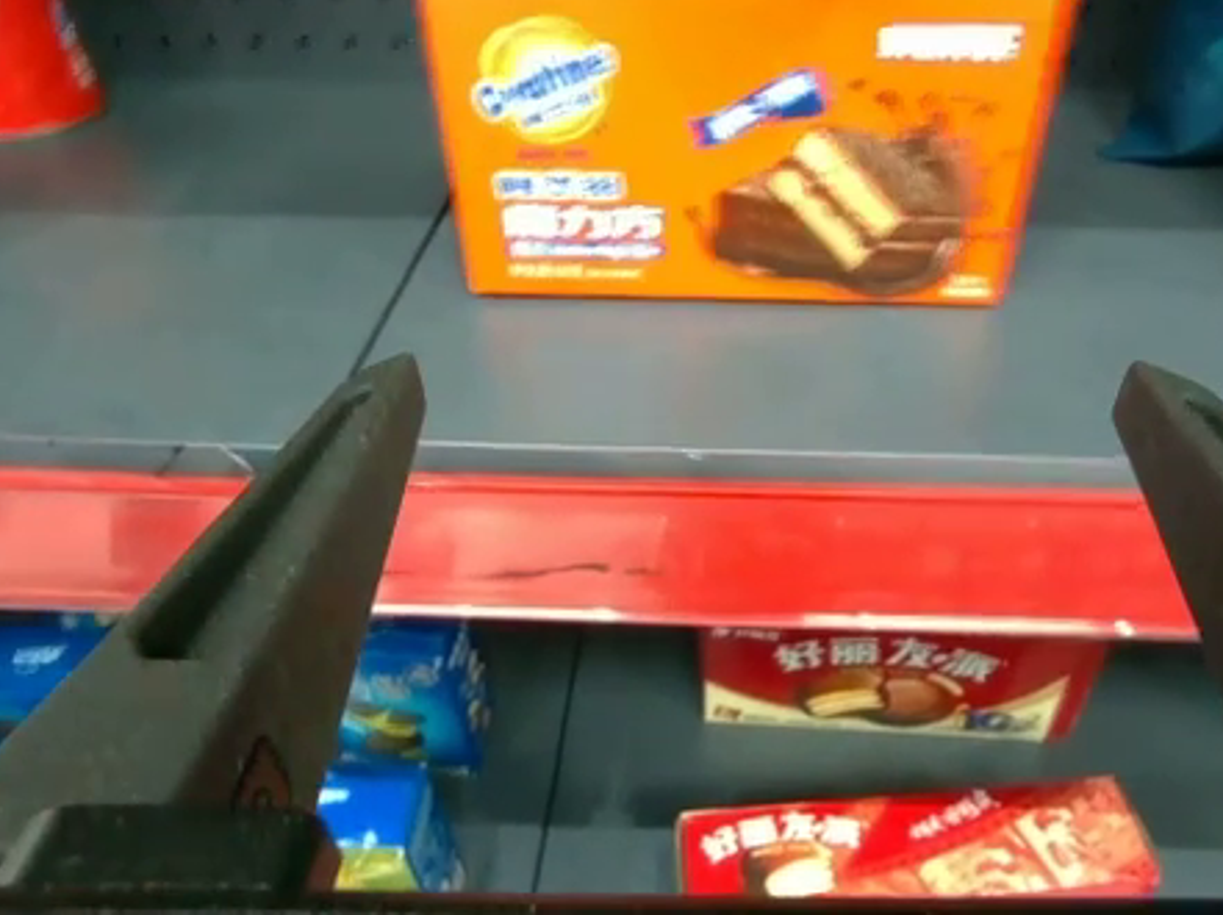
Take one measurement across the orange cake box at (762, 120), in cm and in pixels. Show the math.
Physical size ~ 18.8 cm
Opposite edges: (439, 113), (1043, 127)
Size in pixels = sqrt((1043 - 439)**2 + (127 - 113)**2) = 604 px
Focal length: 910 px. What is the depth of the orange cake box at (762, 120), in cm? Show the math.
Distance from the camera = focal length * physical size / size in pixels = 910 * 18.8 / 604 = 28.3 cm
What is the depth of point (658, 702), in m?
0.66
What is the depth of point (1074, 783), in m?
0.51
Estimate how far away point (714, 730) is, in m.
0.65
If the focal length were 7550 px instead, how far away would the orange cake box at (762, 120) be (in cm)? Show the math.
Distance from the camera = focal length * physical size / size in pixels = 7550 * 18.8 / 604 = 235.0 cm
